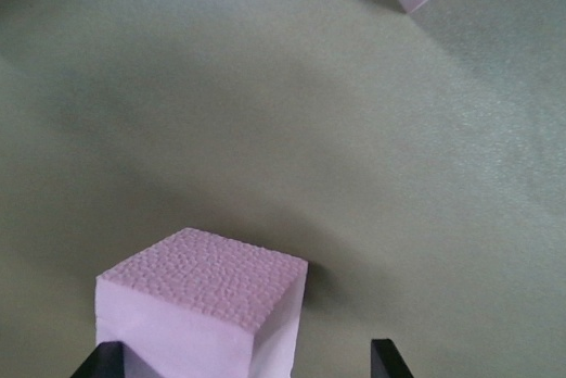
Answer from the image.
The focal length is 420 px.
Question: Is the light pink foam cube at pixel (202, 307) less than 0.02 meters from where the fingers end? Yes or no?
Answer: no

